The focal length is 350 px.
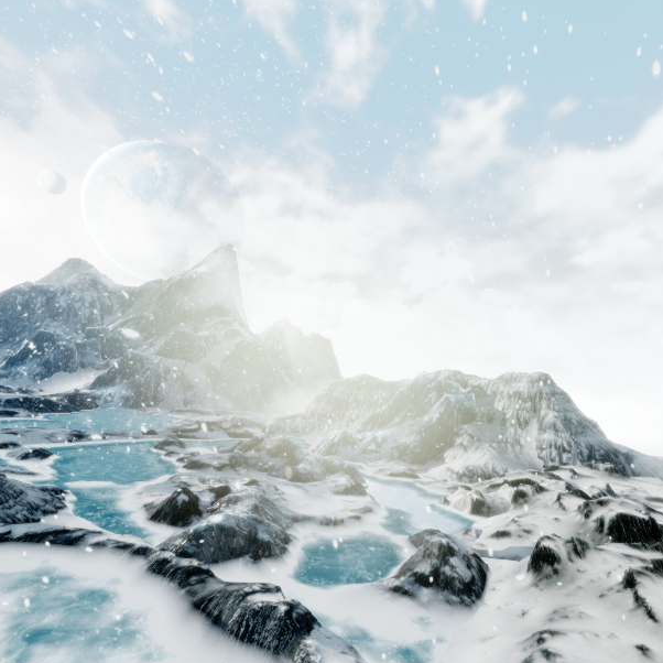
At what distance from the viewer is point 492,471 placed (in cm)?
1465

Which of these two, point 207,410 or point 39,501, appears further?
point 207,410

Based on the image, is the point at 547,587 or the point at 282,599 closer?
the point at 282,599

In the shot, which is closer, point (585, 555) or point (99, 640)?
point (99, 640)

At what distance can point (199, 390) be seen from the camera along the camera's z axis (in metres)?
42.2

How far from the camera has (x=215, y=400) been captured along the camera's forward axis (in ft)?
138

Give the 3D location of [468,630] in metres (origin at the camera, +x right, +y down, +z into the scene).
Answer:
(1.77, 3.85, 4.51)

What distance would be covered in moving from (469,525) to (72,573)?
8.65m

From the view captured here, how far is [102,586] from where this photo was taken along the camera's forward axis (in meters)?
4.93

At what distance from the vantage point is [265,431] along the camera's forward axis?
25.1 m

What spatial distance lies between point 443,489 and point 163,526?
938 cm

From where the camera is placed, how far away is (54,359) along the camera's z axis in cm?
4287

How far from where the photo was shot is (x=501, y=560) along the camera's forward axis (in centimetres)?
678

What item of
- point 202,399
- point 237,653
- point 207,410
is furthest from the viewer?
point 202,399

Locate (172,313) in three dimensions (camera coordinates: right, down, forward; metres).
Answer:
(-27.76, -3.06, 61.89)

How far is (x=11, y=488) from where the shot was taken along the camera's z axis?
668cm

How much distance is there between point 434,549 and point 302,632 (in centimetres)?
282

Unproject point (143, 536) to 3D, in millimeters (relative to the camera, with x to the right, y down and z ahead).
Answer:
(-3522, 3872, 6650)

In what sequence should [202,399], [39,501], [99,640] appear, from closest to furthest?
1. [99,640]
2. [39,501]
3. [202,399]

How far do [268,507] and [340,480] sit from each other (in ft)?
12.8

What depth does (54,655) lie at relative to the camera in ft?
12.2

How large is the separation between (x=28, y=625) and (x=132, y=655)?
1385mm

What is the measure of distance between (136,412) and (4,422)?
14.0 meters
